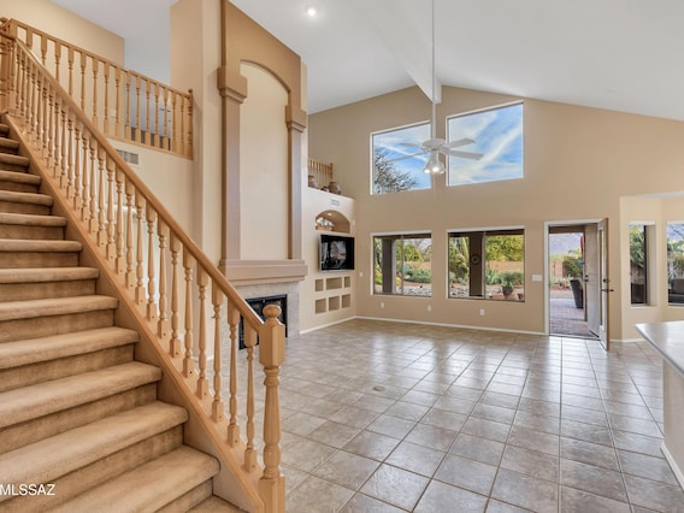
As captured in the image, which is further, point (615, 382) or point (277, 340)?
point (615, 382)

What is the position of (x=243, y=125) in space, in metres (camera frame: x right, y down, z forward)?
(-1.57, -2.09, 5.51)

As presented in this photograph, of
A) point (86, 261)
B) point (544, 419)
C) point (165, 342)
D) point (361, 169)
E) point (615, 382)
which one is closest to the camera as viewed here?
point (165, 342)

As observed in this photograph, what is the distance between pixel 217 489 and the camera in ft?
5.80

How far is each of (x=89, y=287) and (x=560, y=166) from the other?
7.45m

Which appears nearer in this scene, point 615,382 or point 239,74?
point 615,382

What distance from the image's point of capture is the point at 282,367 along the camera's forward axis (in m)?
4.75

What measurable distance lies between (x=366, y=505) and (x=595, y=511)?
4.43 ft

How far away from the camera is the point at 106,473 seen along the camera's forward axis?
158cm

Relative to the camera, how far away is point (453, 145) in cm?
434

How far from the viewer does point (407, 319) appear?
813 cm

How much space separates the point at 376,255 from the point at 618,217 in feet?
15.7

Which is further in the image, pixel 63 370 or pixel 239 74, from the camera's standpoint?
pixel 239 74

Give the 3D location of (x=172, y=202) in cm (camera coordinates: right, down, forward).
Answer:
(-231, -73, 468)

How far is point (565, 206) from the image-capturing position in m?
6.54

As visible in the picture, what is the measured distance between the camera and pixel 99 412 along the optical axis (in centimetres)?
177

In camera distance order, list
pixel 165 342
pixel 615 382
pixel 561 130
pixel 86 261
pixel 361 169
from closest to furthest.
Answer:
pixel 165 342 → pixel 86 261 → pixel 615 382 → pixel 561 130 → pixel 361 169

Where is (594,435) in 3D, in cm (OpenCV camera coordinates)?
(212, 151, 294)

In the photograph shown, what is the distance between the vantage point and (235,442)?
182cm

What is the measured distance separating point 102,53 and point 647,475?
8798mm

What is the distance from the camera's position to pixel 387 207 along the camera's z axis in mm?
8329

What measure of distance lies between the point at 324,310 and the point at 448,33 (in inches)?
221

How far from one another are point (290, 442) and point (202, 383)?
1218 millimetres
